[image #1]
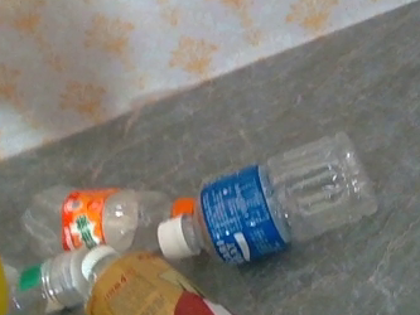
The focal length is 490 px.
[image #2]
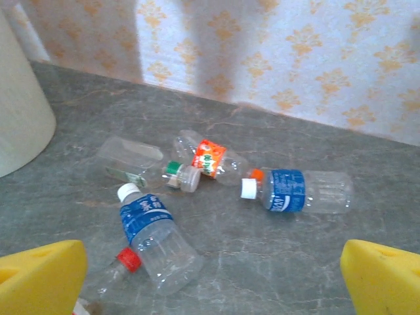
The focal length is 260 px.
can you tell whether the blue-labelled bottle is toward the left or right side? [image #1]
right
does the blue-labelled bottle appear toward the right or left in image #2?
right
